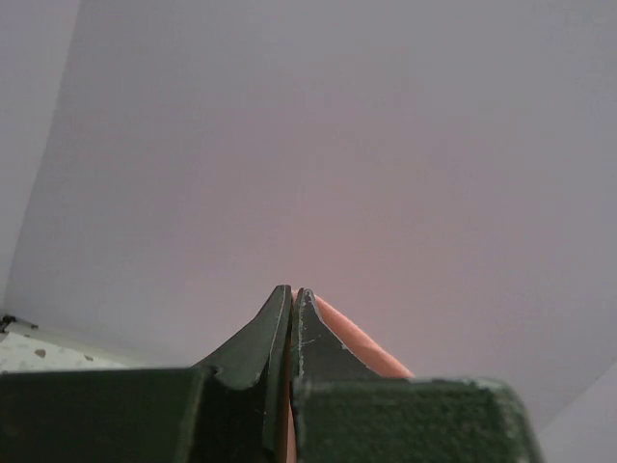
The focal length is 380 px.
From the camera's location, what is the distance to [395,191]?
24.56 inches

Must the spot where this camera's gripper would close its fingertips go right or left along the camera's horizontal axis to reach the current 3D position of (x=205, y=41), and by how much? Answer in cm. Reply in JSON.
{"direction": "left", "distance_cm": 14.0}

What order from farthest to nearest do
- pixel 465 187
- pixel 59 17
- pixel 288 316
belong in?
pixel 465 187 > pixel 59 17 > pixel 288 316

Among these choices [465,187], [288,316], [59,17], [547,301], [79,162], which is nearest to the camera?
[288,316]

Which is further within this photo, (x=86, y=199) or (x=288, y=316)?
(x=86, y=199)

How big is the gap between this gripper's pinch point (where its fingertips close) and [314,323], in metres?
0.044

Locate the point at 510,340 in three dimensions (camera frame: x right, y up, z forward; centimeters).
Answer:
(41.7, -22.4, 79.4)

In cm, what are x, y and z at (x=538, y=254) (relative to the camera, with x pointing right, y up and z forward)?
(42.1, -3.7, 70.1)

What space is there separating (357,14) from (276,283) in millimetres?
444

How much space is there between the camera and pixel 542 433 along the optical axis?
92.2 centimetres

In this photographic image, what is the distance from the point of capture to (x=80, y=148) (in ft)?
1.823

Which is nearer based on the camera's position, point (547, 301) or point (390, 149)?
point (390, 149)

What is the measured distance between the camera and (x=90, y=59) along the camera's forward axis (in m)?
0.504

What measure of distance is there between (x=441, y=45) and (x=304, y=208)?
31.4 cm

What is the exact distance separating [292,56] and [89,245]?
45.0 cm

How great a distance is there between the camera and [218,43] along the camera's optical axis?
507mm

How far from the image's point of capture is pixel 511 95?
0.565 metres

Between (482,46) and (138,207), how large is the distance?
22.65 inches

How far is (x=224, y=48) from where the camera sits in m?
0.511

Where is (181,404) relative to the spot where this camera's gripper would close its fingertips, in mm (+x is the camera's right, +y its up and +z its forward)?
(-3, 10, -116)

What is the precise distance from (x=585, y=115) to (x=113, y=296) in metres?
0.849

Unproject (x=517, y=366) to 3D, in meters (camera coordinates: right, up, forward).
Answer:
(0.451, -0.293, 0.830)

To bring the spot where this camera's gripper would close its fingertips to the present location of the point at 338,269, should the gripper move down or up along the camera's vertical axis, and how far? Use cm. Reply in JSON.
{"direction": "down", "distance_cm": 3.9}

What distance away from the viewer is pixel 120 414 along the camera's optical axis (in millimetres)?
31

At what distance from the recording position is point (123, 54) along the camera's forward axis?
50.5 centimetres

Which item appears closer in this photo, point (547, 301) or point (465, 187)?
point (465, 187)

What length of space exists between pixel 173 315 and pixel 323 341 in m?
0.673
